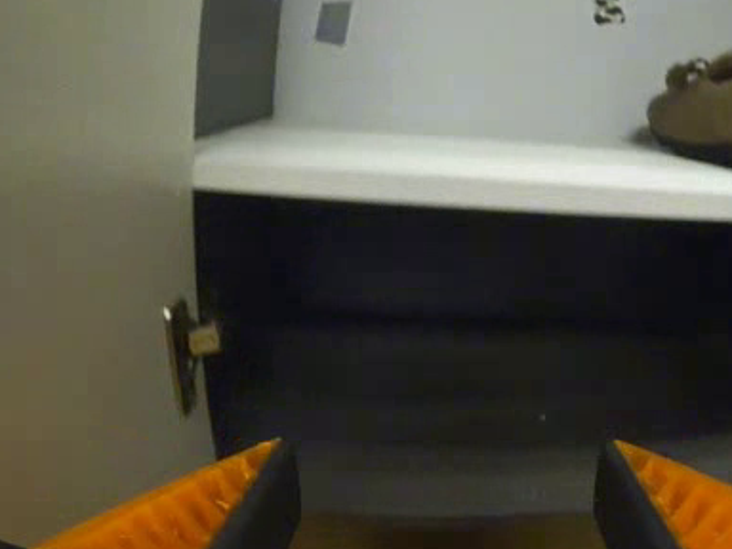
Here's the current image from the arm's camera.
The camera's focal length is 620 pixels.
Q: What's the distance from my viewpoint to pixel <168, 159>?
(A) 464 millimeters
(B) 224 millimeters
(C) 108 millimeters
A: (B)
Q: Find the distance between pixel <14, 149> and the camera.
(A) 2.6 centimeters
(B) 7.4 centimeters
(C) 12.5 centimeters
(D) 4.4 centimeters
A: (C)
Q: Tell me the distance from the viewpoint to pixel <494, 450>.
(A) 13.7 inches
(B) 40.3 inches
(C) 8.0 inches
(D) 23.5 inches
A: (A)
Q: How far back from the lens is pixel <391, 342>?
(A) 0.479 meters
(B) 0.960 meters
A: (A)
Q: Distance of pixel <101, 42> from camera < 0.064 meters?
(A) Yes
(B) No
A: (B)
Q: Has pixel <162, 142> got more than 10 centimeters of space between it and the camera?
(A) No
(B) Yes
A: (B)
